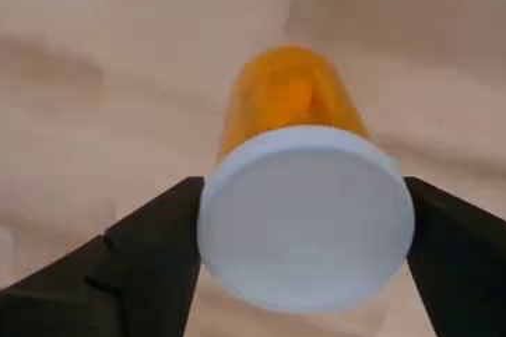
To grasp the white round cap, the gripper must open about 1.7 inches.
